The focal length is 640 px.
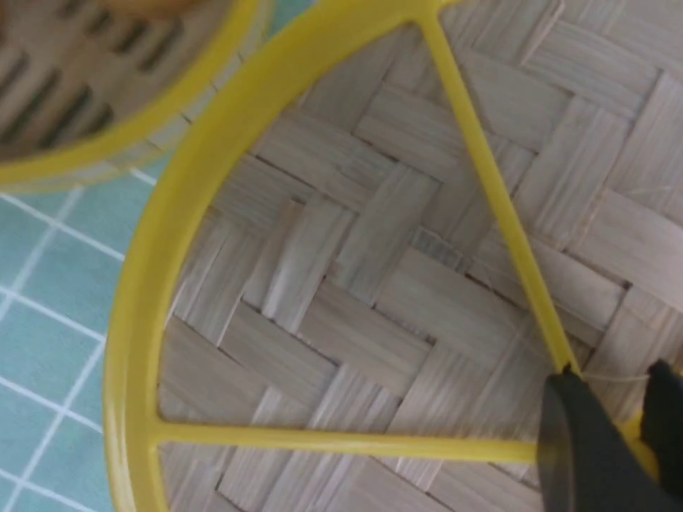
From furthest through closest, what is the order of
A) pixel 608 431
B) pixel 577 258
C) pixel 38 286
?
pixel 38 286, pixel 577 258, pixel 608 431

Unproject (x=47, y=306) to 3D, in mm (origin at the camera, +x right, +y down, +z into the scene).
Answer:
(-144, 25, 323)

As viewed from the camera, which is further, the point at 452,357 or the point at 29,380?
the point at 29,380

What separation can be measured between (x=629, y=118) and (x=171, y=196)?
103 millimetres

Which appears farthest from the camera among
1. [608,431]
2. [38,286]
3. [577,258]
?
[38,286]

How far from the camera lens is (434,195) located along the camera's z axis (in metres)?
0.141

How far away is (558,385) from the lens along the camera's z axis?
102 mm

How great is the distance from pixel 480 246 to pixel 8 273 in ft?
0.874

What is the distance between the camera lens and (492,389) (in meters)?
0.135

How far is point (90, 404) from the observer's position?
1.063 feet

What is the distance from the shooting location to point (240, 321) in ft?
0.494

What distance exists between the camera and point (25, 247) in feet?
1.058

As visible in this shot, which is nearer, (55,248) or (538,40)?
(538,40)

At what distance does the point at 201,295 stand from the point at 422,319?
0.053 m

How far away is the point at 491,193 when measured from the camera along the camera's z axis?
0.138 meters

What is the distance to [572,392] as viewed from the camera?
0.326ft

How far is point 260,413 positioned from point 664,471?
0.085 m

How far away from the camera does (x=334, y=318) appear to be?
14.3 centimetres

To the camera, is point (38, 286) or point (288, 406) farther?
point (38, 286)

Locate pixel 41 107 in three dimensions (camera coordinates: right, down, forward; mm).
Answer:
(-135, -67, 299)

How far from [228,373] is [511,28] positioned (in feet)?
0.331

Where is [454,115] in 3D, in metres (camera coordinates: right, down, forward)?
(0.025, -0.031, 0.141)

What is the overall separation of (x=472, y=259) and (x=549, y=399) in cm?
4.4
